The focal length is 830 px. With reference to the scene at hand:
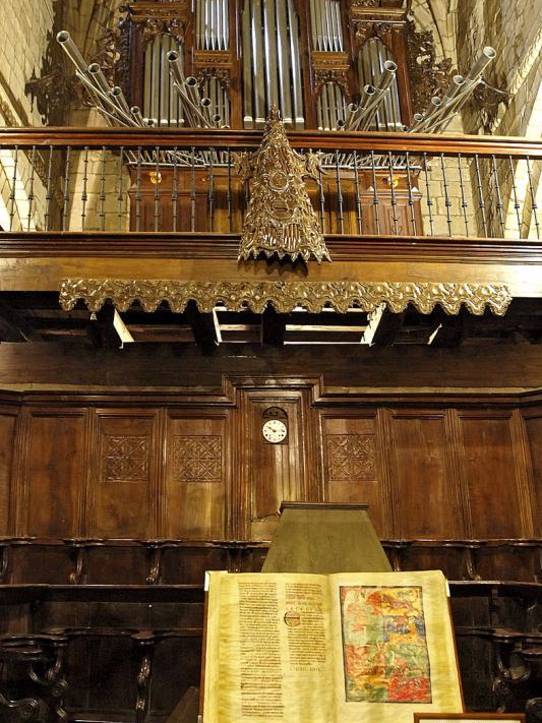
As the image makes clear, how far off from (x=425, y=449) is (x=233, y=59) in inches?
170

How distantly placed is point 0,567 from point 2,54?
4807mm

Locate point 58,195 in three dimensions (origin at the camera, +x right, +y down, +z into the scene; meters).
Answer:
(-2.47, -1.93, 9.55)

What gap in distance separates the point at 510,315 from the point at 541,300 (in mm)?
608

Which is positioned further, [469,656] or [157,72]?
[157,72]

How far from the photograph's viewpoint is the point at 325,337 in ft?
23.8

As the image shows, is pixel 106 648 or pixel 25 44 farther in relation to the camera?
pixel 25 44

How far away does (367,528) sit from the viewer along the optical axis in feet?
13.6

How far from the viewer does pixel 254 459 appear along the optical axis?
7039 millimetres

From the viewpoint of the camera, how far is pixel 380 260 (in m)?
5.58

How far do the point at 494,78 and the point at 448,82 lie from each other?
2.14 ft

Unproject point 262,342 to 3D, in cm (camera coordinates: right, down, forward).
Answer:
(-7, -17, 714)

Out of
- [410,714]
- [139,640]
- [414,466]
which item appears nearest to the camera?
[410,714]

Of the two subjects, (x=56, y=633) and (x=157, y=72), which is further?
(x=157, y=72)

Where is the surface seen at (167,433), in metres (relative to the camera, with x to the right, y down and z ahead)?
(-0.87, 0.60, 7.03)

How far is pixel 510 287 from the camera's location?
219 inches

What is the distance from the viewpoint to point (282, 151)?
17.8ft

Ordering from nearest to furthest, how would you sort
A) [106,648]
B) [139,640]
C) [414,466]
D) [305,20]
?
[139,640] → [106,648] → [414,466] → [305,20]

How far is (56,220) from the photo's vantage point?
9.10m

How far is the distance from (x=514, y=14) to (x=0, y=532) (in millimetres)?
7051

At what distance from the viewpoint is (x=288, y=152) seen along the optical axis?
5429mm

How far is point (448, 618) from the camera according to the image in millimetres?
2826

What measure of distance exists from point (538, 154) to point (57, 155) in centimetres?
553
